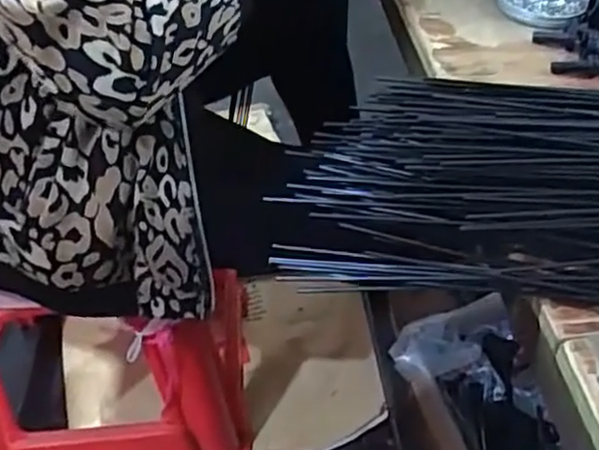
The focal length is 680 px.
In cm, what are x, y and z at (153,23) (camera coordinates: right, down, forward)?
(-11.4, -15.7, 53.2)

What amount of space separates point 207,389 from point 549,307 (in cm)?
69.6

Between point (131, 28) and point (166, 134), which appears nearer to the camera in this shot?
point (131, 28)

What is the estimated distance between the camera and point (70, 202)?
658 mm

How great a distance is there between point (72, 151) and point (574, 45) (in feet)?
1.536

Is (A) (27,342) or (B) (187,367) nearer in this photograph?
(B) (187,367)

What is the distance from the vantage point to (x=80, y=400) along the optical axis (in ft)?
3.862

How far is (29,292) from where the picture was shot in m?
0.730

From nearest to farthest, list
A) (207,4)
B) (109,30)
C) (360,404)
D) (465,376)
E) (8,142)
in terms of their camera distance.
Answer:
(109,30) < (207,4) < (8,142) < (465,376) < (360,404)

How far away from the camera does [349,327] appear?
122.9 cm

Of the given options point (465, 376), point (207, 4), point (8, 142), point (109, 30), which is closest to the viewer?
point (109, 30)

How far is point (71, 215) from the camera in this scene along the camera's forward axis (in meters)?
0.666

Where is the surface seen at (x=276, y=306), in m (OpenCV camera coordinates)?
(-0.040, 0.148, 1.283)

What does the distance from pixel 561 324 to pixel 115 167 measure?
44.2 centimetres

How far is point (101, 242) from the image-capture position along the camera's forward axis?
0.682 meters

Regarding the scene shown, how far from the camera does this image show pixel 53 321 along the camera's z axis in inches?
50.71

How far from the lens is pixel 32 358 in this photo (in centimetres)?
127.3

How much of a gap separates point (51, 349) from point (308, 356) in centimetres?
45.9

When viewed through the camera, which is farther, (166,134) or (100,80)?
(166,134)

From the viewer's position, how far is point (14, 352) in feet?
4.181

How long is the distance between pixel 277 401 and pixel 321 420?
91 mm

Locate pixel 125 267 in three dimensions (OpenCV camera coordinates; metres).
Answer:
(-0.177, 0.042, 0.726)

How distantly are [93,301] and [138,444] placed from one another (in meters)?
0.347
